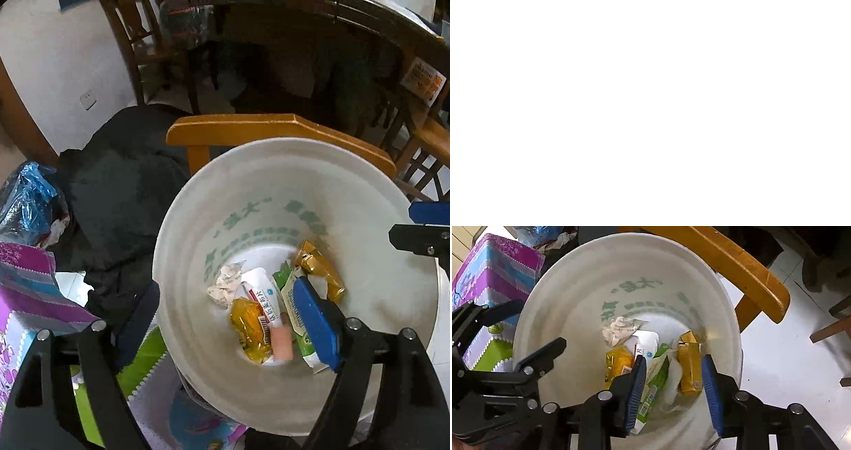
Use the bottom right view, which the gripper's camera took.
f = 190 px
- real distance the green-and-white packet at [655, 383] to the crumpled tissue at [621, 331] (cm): 12
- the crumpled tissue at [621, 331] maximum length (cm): 7
